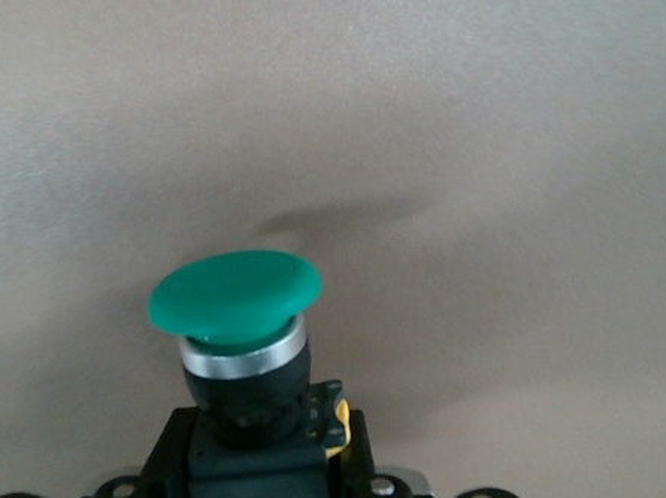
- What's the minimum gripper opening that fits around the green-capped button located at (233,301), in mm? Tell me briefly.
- To fit around the green-capped button located at (233,301), the fingers should spread 37 millimetres.
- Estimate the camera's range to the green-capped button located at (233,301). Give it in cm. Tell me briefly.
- The distance from the camera to the green-capped button located at (233,301) is 12.6 centimetres.
